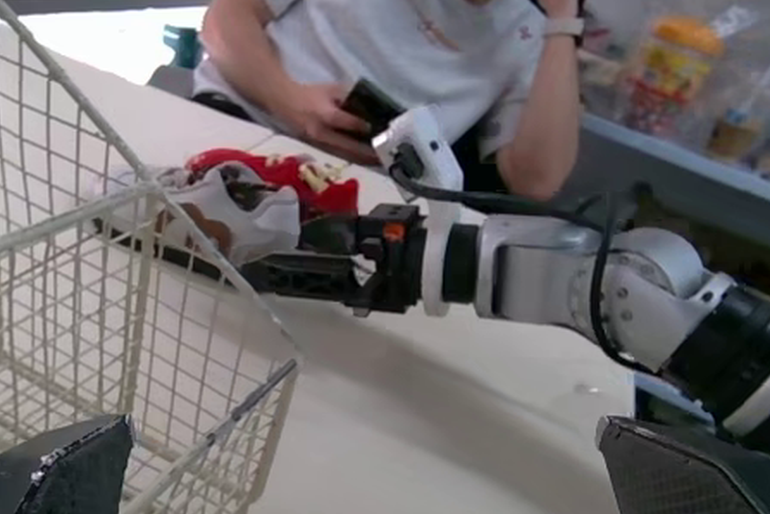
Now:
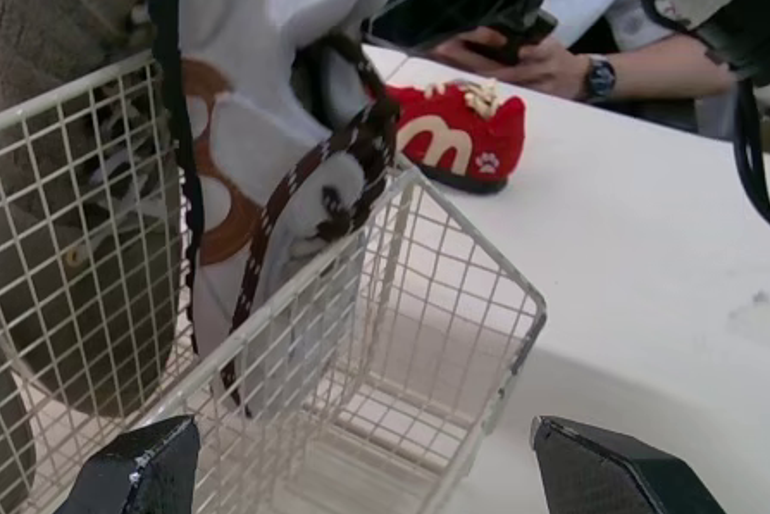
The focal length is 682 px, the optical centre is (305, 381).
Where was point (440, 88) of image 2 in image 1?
[280, 159]
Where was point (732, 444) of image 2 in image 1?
out of view
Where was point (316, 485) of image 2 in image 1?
out of view
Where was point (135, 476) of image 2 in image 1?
on the gripper
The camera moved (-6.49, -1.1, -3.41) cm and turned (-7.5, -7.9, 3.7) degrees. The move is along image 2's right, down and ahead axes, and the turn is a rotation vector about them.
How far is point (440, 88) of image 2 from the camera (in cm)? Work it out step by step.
Same point in image 1: (280, 159)
Lens distortion: small
Without the rotation = (280, 159) rotated by (7.5, 7.9, -3.7) degrees = (357, 53)
Shift in x = 357 - 440 = -83 px
Pixels from centre = 357 - 305 = 52 px
Depth = (focal length * move right - pixels from centre * move ahead) / shift = (682 * (-6.49) - 52 * (-3.41)) / (-83) = (-4426.18 - (-177.32)) / (-83) = -4248.86 / (-83) = 51.2 cm
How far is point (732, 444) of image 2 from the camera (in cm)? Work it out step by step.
Same point in image 1: out of view, so can't triangulate
Estimated depth ≈ 37.1 cm
